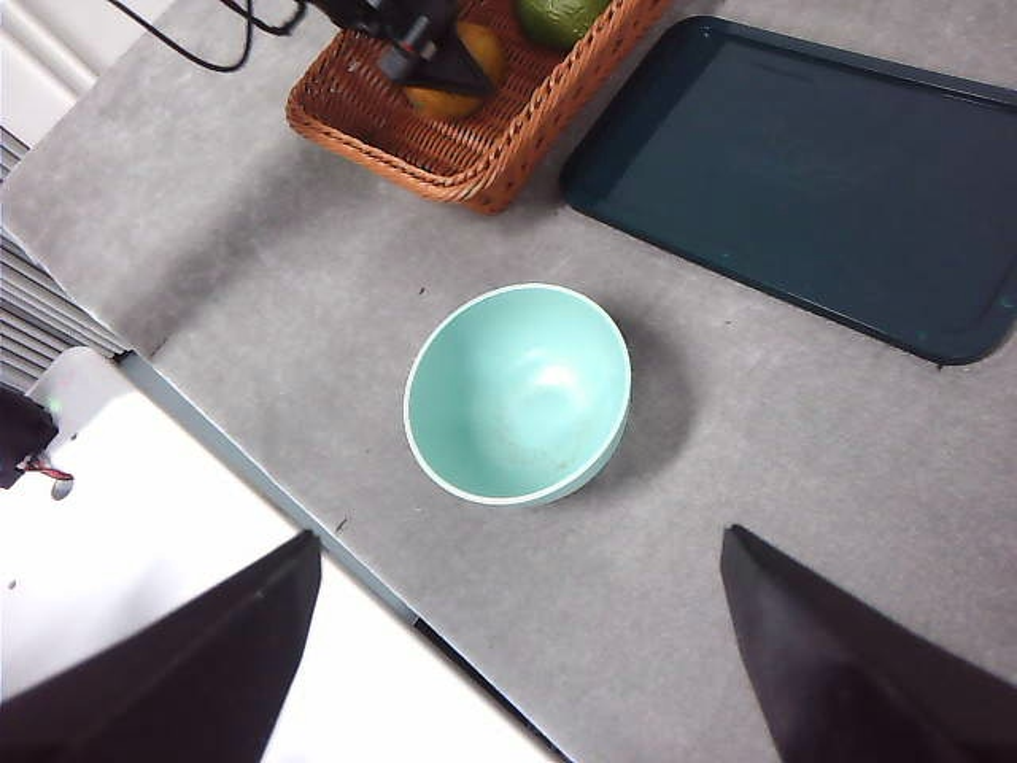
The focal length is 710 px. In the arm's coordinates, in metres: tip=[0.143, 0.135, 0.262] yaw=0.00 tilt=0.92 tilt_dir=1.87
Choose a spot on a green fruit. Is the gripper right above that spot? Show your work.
Green fruit: pixel (560, 27)
Where the gripper would land: (709, 690)
Offset right in the picture ≈ -0.044 m
Offset up in the picture ≈ 0.393 m
Picture right, in the arm's axes = (cos(yaw), sin(yaw)) = (cos(0.00), sin(0.00)) = (1.000, 0.000)
Picture up, in the arm's axes = (-sin(yaw), cos(yaw)) = (0.000, 1.000)
Move = offset right × picture right + offset up × picture up = -0.044 × (1.000, 0.000) + 0.393 × (0.000, 1.000) = (-0.044, 0.393) m
New position = tip + move = (0.143, 0.135) + (-0.044, 0.393) = (0.099, 0.528) m
Distance to move = √((-0.044)² + 0.393²) = 0.395 m
Lined up (within 0.02 m)? 0.395 ≥ 0.02, so no
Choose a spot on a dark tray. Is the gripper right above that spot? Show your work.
Dark tray: pixel (842, 182)
Where the gripper would land: (709, 690)
Offset right in the picture ≈ 0.104 m
Offset up in the picture ≈ 0.259 m
Picture right, in the arm's axes = (cos(yaw), sin(yaw)) = (cos(0.00), sin(0.00)) = (1.000, 0.000)
Picture up, in the arm's axes = (-sin(yaw), cos(yaw)) = (0.000, 1.000)
Move = offset right × picture right + offset up × picture up = 0.104 × (1.000, 0.000) + 0.259 × (0.000, 1.000) = (0.104, 0.259) m
New position = tip + move = (0.143, 0.135) + (0.104, 0.259) = (0.247, 0.394) m
Distance to move = √(0.104² + 0.259²) = 0.279 m
Lined up (within 0.02 m)? 0.279 ≥ 0.02, so no
